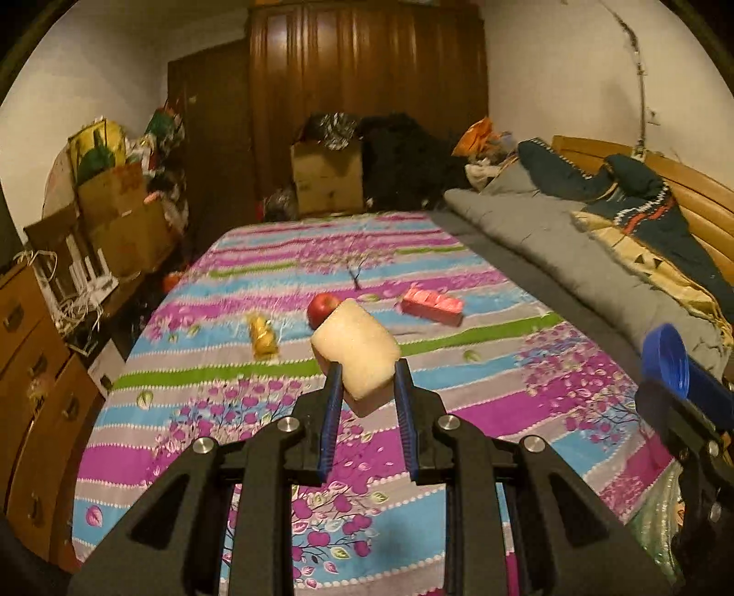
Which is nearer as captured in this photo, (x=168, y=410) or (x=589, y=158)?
(x=168, y=410)

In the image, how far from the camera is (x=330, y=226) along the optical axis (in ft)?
3.833

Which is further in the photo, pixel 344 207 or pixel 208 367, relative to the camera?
pixel 344 207

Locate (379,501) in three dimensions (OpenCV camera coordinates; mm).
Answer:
(11, 223, 259)

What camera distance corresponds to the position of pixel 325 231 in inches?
43.47

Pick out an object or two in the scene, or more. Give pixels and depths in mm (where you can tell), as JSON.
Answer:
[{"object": "brown wardrobe", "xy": [367, 82], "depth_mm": 1619}, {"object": "pale yellowish sponge block", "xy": [357, 350], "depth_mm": 119}, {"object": "cap", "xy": [664, 361]}]

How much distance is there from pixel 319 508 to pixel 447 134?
2412 mm

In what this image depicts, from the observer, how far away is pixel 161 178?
1.437 m

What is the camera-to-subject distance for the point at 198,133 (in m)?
1.831

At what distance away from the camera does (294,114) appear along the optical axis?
1.655 m

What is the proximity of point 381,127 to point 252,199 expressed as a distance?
120.4cm

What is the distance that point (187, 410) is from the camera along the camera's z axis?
361 mm

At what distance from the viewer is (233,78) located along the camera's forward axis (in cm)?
166.0

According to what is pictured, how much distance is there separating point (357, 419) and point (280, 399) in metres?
0.125

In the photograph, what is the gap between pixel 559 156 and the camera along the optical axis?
1086 mm

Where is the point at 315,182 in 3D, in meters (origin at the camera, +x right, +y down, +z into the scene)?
(-0.330, -0.735, 1.583)

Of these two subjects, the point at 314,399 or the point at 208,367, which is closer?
the point at 314,399

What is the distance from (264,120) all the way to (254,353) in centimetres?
191.0
